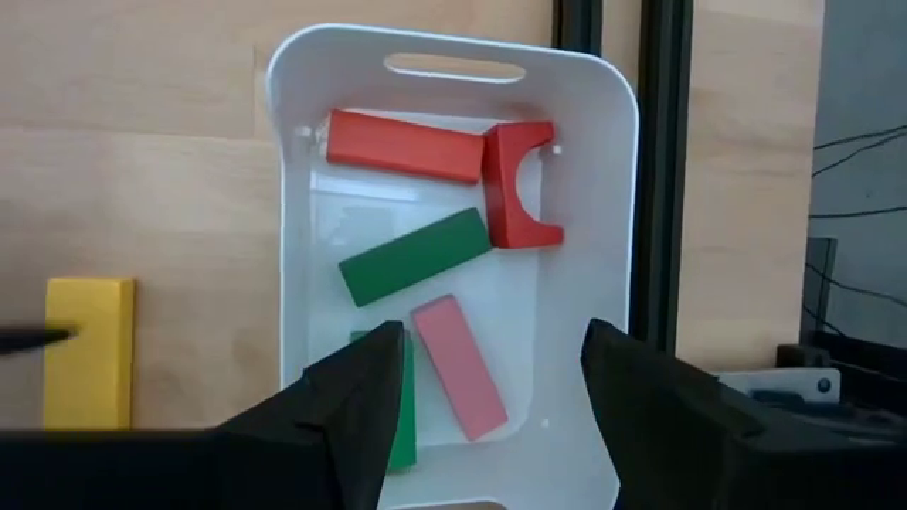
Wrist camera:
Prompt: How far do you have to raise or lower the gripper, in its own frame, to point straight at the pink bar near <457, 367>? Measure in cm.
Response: Go 8.2 cm down.

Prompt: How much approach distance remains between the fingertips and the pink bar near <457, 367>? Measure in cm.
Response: I'd say 10.6 cm.

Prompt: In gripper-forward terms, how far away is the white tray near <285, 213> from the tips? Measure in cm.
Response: The white tray near <285, 213> is 7.9 cm ahead.

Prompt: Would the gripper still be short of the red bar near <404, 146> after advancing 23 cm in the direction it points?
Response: No.

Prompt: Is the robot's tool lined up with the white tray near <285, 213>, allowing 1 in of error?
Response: No.

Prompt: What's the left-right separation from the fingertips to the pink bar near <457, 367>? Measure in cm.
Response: It comes to 1.0 cm left.

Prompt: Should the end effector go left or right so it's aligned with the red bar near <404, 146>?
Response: Looks like left.

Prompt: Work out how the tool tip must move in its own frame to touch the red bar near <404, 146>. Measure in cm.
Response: Move 3.6 cm left, 2.7 cm up and 13.5 cm forward.

